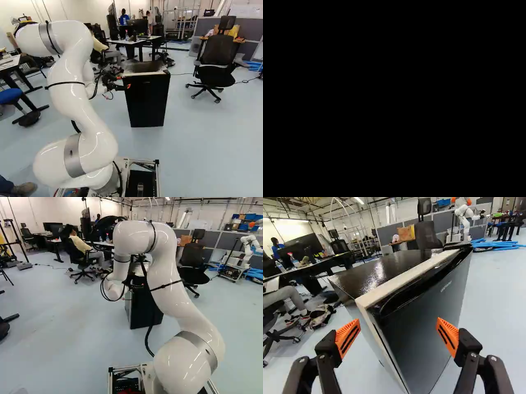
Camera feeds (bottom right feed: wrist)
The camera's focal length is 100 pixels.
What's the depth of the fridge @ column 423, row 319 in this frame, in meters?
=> 0.255m
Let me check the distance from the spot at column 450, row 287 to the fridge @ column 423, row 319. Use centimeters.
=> 14.8cm
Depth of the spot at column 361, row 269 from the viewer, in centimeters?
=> 39.4cm
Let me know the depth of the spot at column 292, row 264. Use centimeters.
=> 158.2cm
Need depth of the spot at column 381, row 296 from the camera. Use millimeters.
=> 186mm
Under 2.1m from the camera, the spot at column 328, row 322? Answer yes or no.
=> yes
